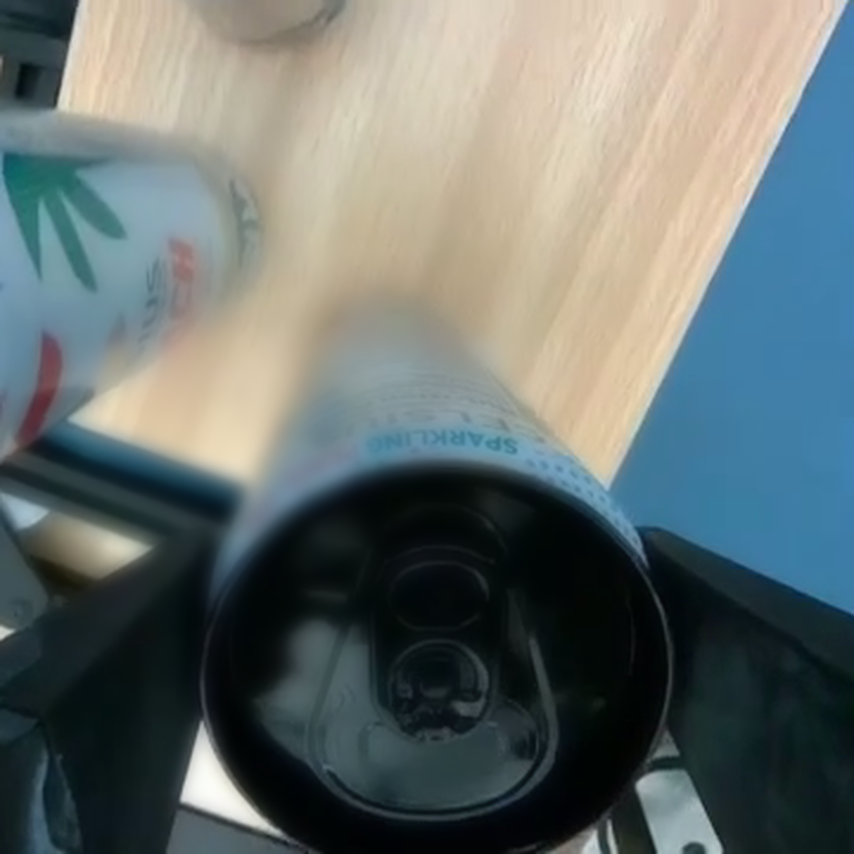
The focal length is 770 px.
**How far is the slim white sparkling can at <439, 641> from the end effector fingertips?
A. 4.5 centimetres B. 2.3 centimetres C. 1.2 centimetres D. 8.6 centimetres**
B

